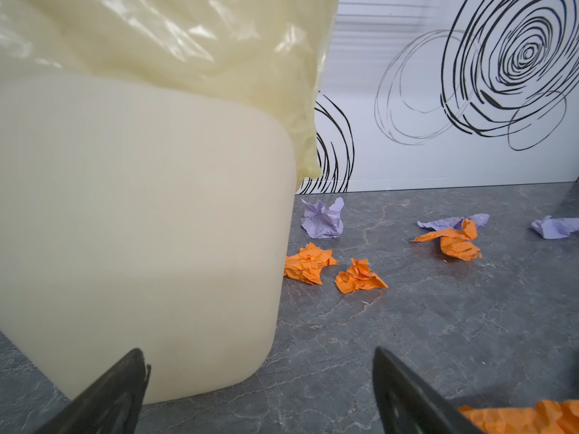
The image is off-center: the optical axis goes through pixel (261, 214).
Q1. Starting at the gripper's fingertips, how far do you go along each camera axis (x right, y down, z forward) to get to the orange scrap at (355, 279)? Answer in centimetres as x, y, z.
A1. (11.8, 1.6, 20.4)

